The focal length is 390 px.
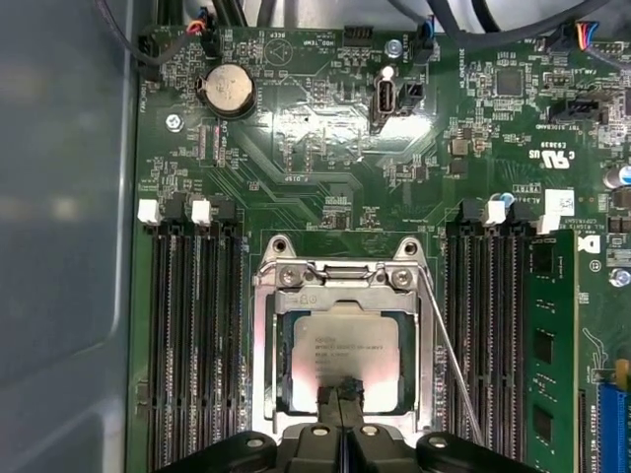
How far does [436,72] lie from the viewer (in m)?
0.172

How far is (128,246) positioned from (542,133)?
18.7cm

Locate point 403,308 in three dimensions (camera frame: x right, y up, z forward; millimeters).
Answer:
(37, -28, 162)

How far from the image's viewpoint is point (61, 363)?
12.4 cm

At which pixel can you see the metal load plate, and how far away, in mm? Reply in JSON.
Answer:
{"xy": [271, 326], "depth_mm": 163}

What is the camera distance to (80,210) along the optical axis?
13.3 centimetres

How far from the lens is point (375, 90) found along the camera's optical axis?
0.165 m

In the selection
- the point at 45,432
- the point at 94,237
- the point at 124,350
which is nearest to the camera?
the point at 45,432

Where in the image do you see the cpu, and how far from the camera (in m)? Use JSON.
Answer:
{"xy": [340, 340], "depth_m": 0.160}

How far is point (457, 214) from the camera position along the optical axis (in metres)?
0.159

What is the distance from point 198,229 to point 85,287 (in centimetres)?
4.6

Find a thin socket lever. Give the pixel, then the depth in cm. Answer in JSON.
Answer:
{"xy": [453, 359], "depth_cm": 16.6}

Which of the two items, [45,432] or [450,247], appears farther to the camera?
[450,247]

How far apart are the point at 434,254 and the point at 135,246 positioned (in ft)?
0.418

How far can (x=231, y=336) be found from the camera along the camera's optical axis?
0.164 m

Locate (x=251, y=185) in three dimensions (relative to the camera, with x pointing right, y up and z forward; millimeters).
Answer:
(-27, 24, 169)

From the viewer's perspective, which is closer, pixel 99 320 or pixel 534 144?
pixel 99 320

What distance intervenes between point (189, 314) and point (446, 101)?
145 millimetres

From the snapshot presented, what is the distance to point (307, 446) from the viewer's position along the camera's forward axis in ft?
0.337

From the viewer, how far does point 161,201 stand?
168 millimetres
